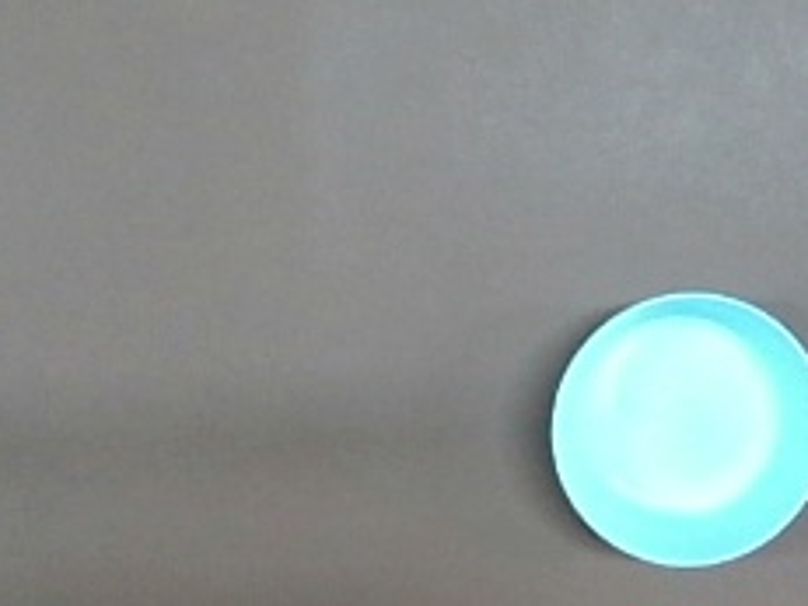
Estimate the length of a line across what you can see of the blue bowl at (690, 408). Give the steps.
Physical size: about 12.1 cm
Edges: (690, 295), (690, 565)
Apparent size = 565 - 295 = 270 px
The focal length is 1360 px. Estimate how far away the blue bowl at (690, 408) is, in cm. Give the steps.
Depth = focal length * physical size / apparent size = 1360 * 12.1 / 270 = 60.9 cm
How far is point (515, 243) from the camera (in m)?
0.614
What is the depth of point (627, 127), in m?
0.605
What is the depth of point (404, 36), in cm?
59.8
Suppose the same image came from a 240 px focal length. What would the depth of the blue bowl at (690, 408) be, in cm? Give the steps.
Depth = focal length * physical size / apparent size = 240 * 12.1 / 270 = 10.8 cm
